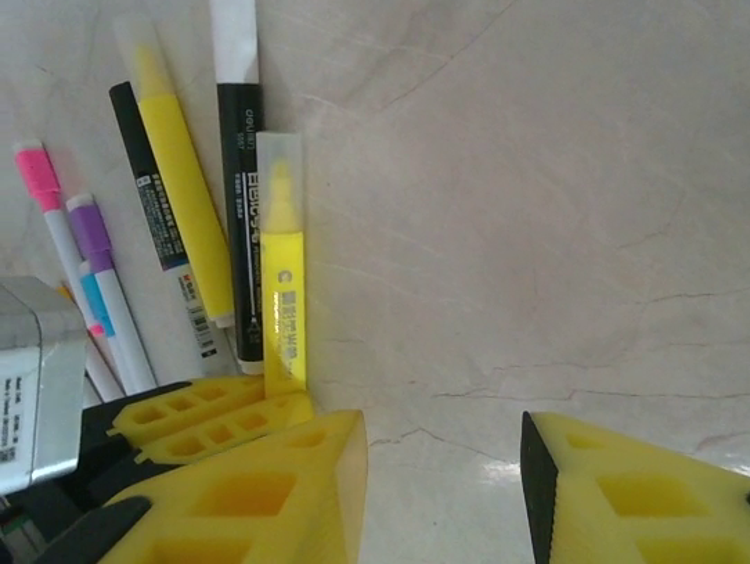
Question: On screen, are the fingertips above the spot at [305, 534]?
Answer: Yes.

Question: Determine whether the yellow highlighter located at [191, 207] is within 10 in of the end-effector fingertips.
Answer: Yes.

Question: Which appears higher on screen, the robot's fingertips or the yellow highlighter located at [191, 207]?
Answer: The yellow highlighter located at [191, 207].

